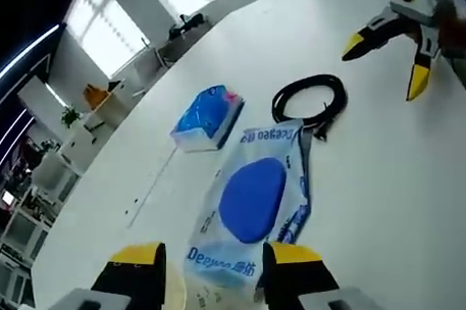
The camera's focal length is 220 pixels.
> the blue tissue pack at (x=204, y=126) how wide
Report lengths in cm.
9.1 centimeters
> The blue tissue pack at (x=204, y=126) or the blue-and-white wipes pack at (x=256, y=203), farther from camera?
the blue tissue pack
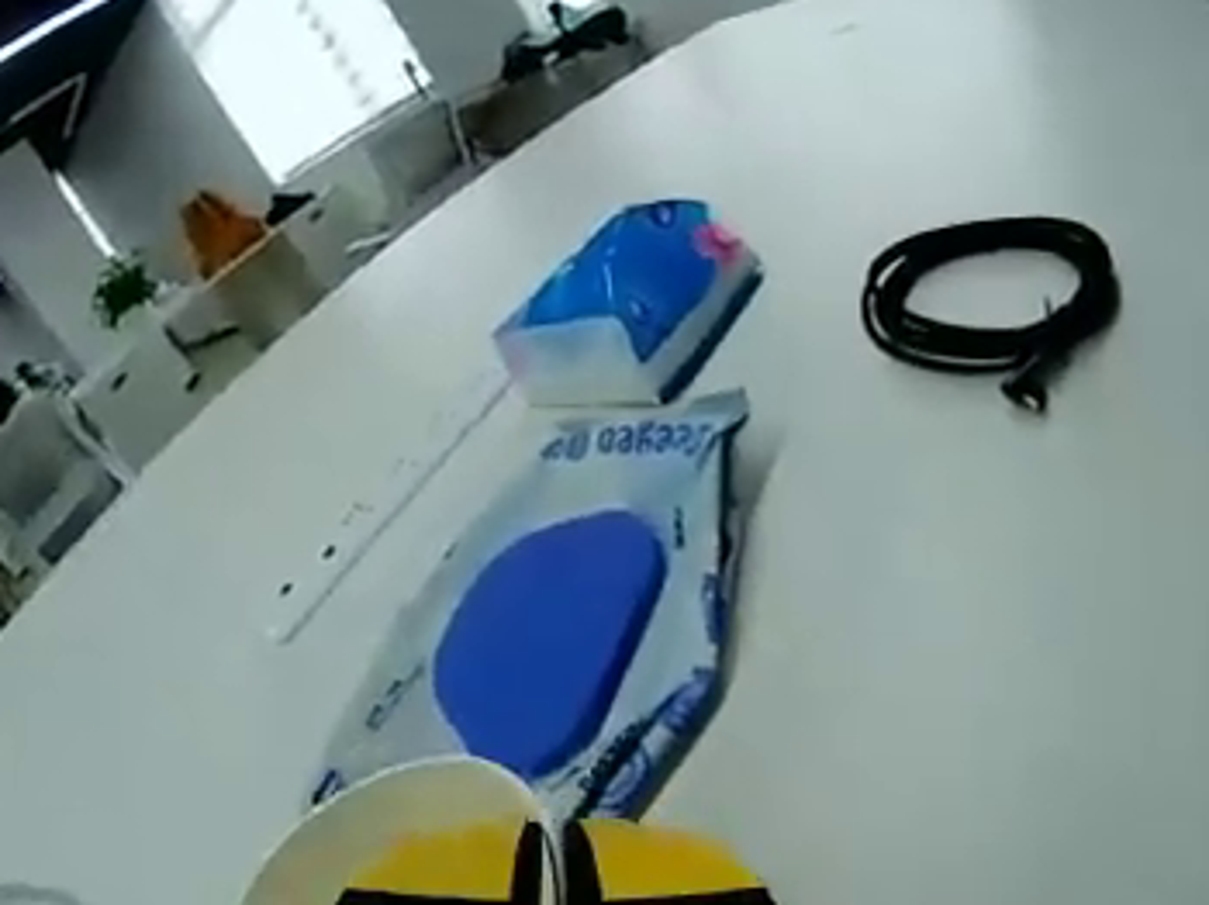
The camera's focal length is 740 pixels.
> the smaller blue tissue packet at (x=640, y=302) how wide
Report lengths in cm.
9.0 centimeters
